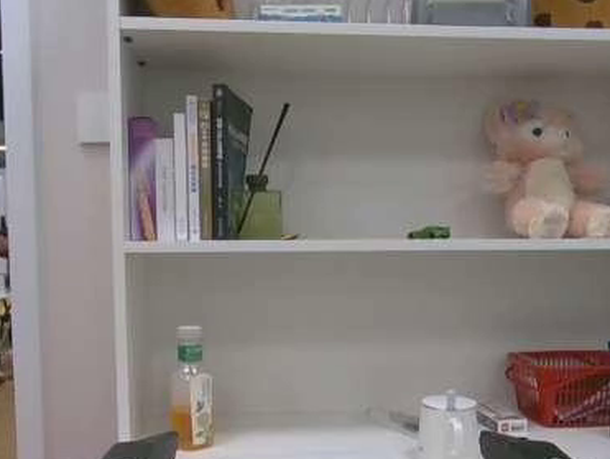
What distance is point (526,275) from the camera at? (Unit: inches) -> About 52.7 inches.
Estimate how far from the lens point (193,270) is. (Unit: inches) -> It's 50.3 inches away.
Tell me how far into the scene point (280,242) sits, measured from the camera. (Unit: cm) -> I'd say 105.1 centimetres.
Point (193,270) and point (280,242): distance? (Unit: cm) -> I'd say 29.7 centimetres.
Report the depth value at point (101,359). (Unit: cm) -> It's roughly 126.2 centimetres from the lens.
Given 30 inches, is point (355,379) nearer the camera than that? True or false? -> false
